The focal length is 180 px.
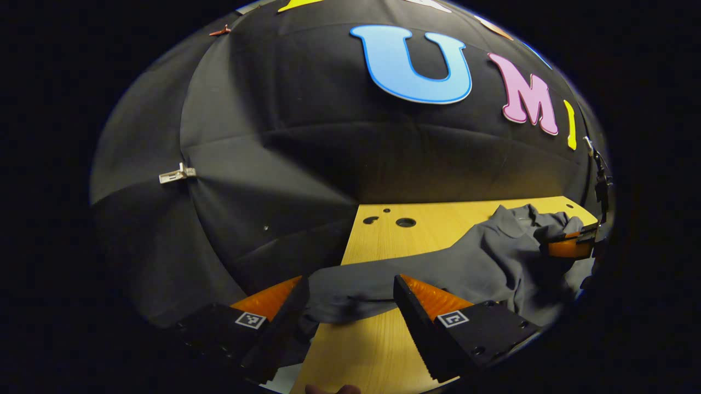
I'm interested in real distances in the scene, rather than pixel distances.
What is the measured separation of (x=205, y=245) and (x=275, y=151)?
35.3 cm

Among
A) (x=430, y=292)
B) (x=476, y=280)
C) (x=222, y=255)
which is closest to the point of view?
(x=430, y=292)

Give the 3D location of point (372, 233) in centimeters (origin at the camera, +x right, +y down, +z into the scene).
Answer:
(5.5, 9.6, 41.7)

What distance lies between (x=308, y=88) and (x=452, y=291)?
1.880 ft

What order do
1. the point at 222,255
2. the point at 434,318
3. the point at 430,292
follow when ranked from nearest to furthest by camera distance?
the point at 434,318, the point at 430,292, the point at 222,255

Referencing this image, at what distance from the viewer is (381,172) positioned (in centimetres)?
51.3

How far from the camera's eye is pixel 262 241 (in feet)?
1.481

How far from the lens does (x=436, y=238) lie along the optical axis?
35.8cm

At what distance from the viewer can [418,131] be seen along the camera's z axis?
40.9 centimetres

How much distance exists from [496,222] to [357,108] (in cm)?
51.1

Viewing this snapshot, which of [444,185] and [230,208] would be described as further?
[444,185]

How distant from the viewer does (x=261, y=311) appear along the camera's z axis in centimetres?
7.3

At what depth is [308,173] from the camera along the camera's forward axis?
0.507 m

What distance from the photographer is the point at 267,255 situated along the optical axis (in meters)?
0.455

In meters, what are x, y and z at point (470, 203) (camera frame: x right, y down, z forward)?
(0.419, 0.018, 0.511)

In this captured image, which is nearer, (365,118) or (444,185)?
(365,118)

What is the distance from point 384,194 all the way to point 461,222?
26.7 cm

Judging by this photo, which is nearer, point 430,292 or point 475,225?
point 430,292

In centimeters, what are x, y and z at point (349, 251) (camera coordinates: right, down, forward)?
(-0.1, 12.6, 35.7)

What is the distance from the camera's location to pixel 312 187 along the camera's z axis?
52.1cm

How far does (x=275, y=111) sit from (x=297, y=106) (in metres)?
0.066

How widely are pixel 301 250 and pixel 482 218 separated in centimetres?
57.4

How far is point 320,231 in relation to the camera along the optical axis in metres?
0.553
